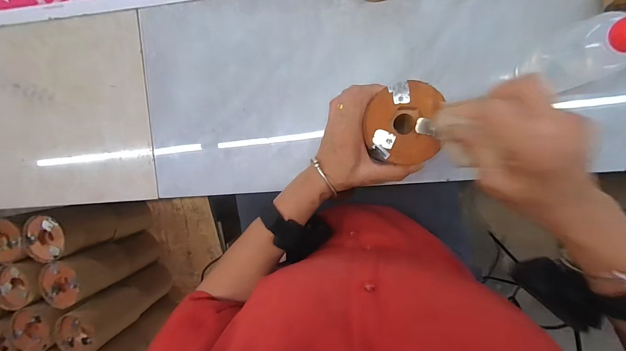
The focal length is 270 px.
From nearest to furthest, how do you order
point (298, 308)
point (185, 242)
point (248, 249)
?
point (298, 308) < point (248, 249) < point (185, 242)

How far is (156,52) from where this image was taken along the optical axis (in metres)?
0.383

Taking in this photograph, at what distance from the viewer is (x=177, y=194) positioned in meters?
0.389

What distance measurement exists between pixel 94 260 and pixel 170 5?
0.477 meters

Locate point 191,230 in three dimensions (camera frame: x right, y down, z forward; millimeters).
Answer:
(-308, 139, 683)

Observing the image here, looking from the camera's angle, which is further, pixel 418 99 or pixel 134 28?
pixel 134 28

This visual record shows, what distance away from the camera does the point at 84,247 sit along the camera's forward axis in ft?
1.688

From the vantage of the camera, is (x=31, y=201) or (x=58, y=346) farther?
(x=58, y=346)

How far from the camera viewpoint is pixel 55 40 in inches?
15.53

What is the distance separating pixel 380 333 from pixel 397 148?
158 millimetres

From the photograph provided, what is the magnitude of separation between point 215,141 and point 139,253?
416mm

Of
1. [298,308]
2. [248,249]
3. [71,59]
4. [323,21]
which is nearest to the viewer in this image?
[298,308]

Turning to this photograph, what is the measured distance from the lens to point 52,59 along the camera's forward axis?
399 millimetres

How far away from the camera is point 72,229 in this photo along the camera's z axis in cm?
48.5

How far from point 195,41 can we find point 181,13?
1.73 inches

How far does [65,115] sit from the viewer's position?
0.410m

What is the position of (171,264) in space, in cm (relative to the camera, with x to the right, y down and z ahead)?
(-36.0, 22.6, 68.9)

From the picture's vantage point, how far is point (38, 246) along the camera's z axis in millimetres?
490

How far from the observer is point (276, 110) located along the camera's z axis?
1.222ft

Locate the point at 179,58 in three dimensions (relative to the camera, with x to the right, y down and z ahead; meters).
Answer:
(-0.186, -0.163, 0.376)

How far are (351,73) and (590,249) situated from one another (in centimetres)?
29.2

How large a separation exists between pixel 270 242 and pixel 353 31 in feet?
0.944

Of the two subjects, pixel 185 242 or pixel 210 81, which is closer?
pixel 210 81
